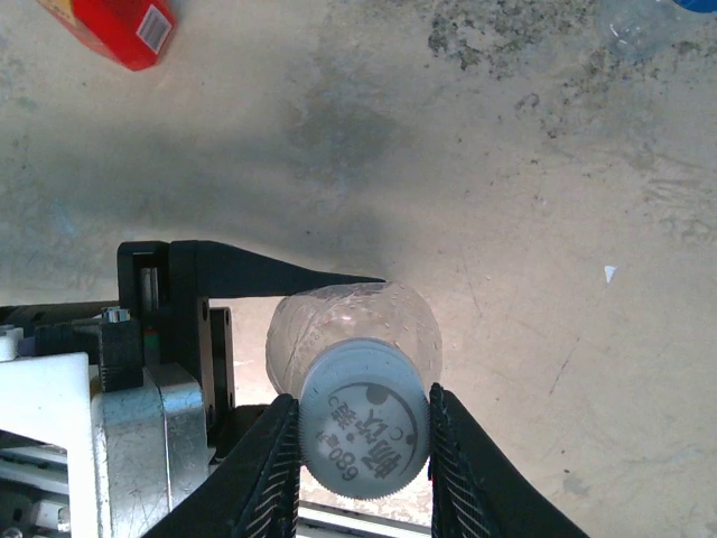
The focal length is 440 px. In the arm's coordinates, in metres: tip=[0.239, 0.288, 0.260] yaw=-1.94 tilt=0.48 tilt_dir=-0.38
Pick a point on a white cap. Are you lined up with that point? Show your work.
White cap: pixel (362, 404)
Going straight down, the gripper lands at: (365, 416)
Error right in the image ≈ -0.001 m
Error up in the image ≈ 0.004 m
Image right, in the arm's axes = (cos(yaw), sin(yaw)) = (cos(-1.94), sin(-1.94)) = (-0.361, -0.933)
Image up, in the arm's axes = (-sin(yaw), cos(yaw)) = (0.933, -0.361)
Move = error right × image right + error up × image up = -0.001 × (-0.361, -0.933) + 0.004 × (0.933, -0.361) = (0.004, -0.001) m
New position = tip + move = (0.239, 0.288) + (0.004, -0.001) = (0.243, 0.287) m
Length of the move = √(0.004² + (-0.001)²) = 0.004 m
Lined up (within 0.02 m)? 0.004 < 0.02, so yes
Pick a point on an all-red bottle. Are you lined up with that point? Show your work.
All-red bottle: pixel (128, 30)
Going straight down, the gripper lands at: (365, 416)
Error right in the image ≈ -0.161 m
Error up in the image ≈ 0.195 m
Image right, in the arm's axes = (cos(yaw), sin(yaw)) = (cos(-1.94), sin(-1.94)) = (-0.361, -0.933)
Image up, in the arm's axes = (-sin(yaw), cos(yaw)) = (0.933, -0.361)
Move = error right × image right + error up × image up = -0.161 × (-0.361, -0.933) + 0.195 × (0.933, -0.361) = (0.240, 0.080) m
New position = tip + move = (0.239, 0.288) + (0.240, 0.080) = (0.479, 0.368) m
Length of the move = √(0.240² + 0.080²) = 0.253 m
Lined up (within 0.02 m)? 0.253 ≥ 0.02, so no
